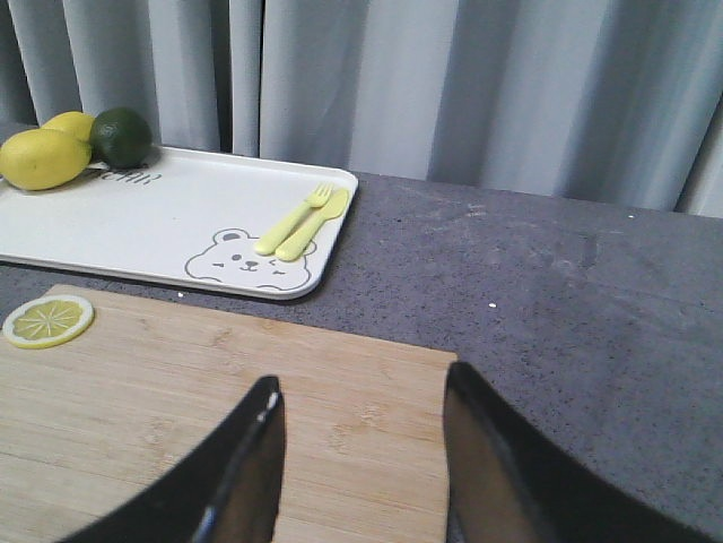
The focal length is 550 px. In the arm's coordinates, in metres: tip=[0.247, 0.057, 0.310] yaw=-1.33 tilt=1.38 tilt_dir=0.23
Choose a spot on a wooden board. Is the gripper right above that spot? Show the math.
Wooden board: at (104, 410)
Where the gripper would land: below the picture
Gap right in the picture ≈ -0.158 m
Gap up in the picture ≈ 0.165 m
Picture right, in the arm's axes = (cos(yaw), sin(yaw)) = (cos(-1.33), sin(-1.33)) = (0.238, -0.971)
Picture up, in the arm's axes = (-sin(yaw), cos(yaw)) = (0.971, 0.238)
Move = gap right × picture right + gap up × picture up = -0.158 × (0.238, -0.971) + 0.165 × (0.971, 0.238) = (0.123, 0.193) m
New position = tip + move = (0.247, 0.057) + (0.123, 0.193) = (0.370, 0.250) m
Distance to move = √(0.123² + 0.193²) = 0.229 m
Lined up (within 0.02 m)? 0.229 ≥ 0.02, so no
